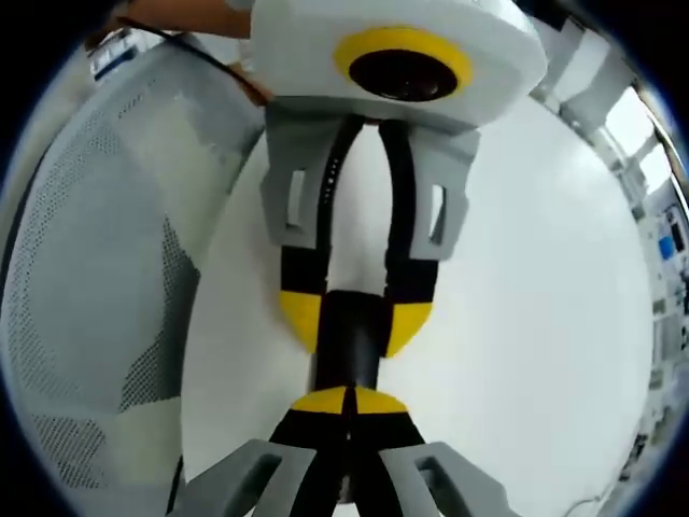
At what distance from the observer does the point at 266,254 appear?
160 millimetres

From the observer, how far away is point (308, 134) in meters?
0.076

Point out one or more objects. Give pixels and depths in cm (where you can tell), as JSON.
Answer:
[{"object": "white mesh chair", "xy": [97, 269]}, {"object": "remote", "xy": [350, 345], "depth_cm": 13.2}]

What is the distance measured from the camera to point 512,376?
0.482 ft

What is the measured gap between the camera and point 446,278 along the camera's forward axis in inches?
6.58

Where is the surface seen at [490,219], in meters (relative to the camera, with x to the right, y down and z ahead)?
(0.143, -0.056, 0.188)

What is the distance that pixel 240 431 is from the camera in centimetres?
12.3

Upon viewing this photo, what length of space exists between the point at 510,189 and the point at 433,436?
0.270m

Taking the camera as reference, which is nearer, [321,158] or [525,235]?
[321,158]

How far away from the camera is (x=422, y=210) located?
0.093 metres

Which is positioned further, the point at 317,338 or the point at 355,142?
the point at 355,142

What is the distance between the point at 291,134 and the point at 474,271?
0.555 feet

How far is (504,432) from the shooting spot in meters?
0.132

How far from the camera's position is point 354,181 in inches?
7.32

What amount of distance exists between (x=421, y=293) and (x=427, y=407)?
9.4 cm

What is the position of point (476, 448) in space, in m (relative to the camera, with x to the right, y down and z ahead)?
(0.112, 0.148, 0.128)

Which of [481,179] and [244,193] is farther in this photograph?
[481,179]

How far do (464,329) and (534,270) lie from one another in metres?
0.115
